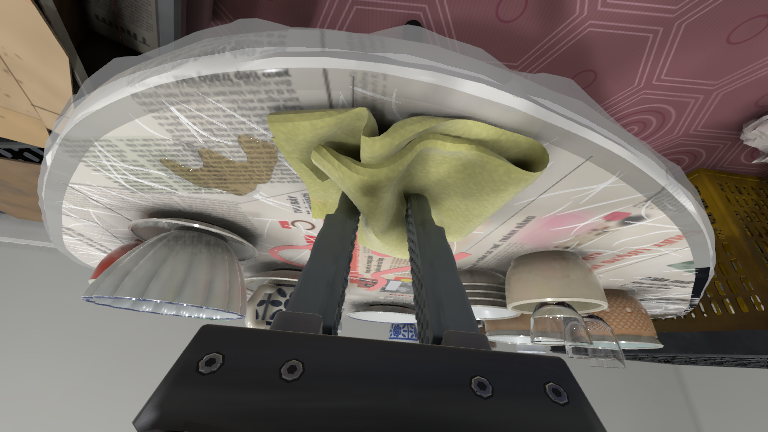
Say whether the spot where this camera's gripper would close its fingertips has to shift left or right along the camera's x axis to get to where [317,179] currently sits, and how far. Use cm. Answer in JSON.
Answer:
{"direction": "left", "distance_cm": 3.8}

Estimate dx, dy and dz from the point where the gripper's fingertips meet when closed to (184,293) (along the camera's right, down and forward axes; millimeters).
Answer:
(-132, 60, 16)

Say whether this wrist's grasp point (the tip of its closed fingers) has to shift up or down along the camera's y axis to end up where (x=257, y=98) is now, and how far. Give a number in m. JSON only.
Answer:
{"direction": "up", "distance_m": 0.039}

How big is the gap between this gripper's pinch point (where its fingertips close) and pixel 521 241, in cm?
13.0

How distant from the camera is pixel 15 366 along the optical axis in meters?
0.884

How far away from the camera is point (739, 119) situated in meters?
0.467

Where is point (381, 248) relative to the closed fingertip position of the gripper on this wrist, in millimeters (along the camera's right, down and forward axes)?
(-2, 28, 1)

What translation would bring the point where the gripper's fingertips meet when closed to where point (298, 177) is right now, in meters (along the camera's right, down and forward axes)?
(-0.050, -0.014, -0.006)

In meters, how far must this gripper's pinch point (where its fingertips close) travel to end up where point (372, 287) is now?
0.267

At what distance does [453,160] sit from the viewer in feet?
0.434

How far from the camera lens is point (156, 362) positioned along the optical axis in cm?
97.8

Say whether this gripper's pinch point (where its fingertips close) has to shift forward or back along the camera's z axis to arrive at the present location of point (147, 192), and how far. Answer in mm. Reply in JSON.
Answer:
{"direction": "forward", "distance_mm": 21}

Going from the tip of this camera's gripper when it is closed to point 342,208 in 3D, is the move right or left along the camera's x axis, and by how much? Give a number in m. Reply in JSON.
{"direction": "left", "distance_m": 0.021}

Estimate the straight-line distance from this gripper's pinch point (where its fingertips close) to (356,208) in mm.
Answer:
33

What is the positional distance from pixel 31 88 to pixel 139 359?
3.536 ft

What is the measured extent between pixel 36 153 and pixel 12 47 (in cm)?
62.2

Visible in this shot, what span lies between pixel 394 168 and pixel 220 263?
0.174m

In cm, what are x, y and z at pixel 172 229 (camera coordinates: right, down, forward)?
(-17.4, 1.1, 22.9)

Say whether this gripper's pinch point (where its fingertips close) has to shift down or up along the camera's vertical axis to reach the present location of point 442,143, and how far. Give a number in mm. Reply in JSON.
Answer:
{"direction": "up", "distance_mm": 23}

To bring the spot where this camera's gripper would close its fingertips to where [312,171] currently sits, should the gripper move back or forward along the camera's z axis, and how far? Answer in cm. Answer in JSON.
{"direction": "back", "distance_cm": 2.6}
